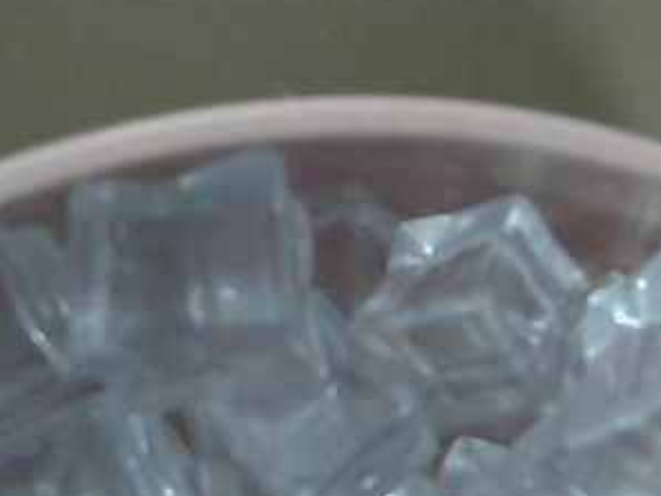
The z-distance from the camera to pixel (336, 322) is 135 millimetres.
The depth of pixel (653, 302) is 131 millimetres.
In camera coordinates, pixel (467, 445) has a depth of 143 millimetres.
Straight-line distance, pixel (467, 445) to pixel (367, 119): 70 millimetres.
